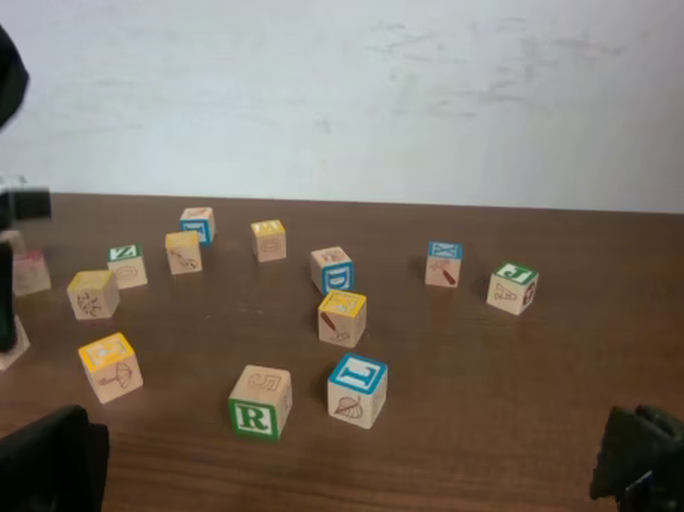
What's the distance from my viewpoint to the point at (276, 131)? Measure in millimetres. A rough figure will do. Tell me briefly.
599 mm or so.

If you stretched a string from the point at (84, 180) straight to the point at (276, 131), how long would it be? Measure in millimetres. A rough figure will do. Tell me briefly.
About 283 mm.

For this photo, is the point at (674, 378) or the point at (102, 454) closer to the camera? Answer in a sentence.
The point at (102, 454) is closer to the camera.

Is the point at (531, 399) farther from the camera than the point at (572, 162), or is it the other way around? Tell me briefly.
Looks like the point at (572, 162).

